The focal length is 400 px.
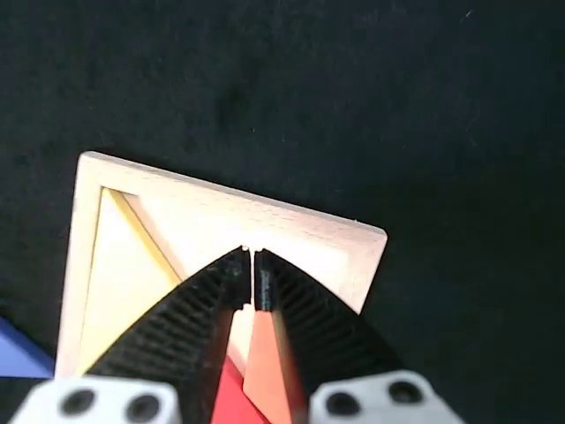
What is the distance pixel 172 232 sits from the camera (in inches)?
6.75

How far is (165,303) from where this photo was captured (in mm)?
104

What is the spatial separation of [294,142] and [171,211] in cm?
5.9

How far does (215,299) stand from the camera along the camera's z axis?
107 mm

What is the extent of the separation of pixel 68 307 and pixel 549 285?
0.695 ft

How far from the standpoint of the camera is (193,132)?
6.29 inches

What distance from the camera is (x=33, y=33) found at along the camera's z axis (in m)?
0.15

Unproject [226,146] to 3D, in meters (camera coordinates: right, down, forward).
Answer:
(-0.021, -0.024, 0.162)

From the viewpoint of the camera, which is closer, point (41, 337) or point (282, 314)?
point (282, 314)

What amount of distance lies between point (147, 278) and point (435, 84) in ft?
0.47

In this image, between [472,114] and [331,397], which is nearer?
[331,397]

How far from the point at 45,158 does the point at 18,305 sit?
0.07 m

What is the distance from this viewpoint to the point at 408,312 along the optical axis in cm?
18.1

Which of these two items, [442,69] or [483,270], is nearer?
[442,69]

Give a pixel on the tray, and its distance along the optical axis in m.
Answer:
[309,229], 0.169 m

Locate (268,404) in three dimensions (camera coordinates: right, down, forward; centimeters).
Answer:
(-0.4, 9.5, 19.3)

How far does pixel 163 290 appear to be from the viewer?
177 mm

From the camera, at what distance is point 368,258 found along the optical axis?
0.561 ft
